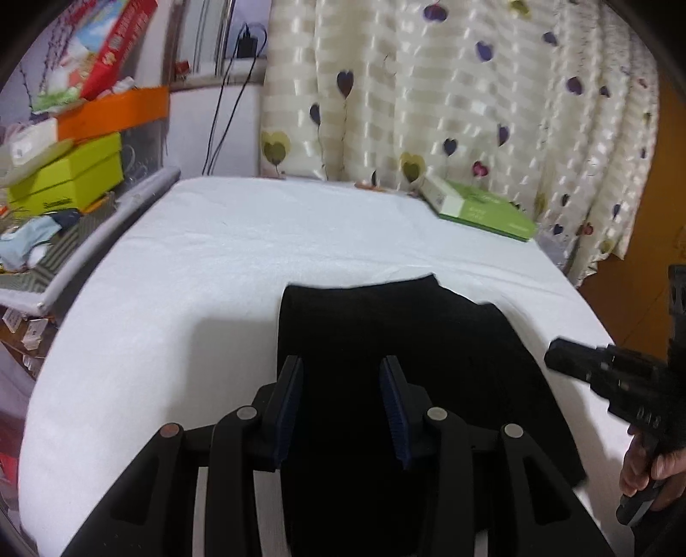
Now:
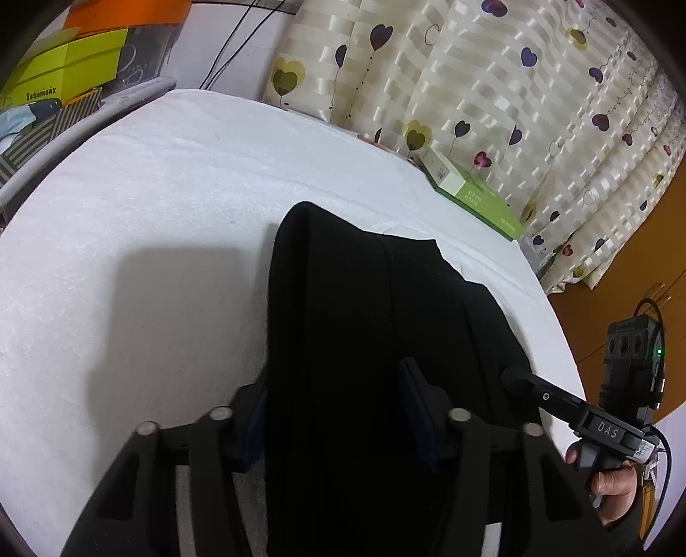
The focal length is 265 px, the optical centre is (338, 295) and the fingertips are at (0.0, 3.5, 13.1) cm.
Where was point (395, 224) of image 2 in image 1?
[398, 267]
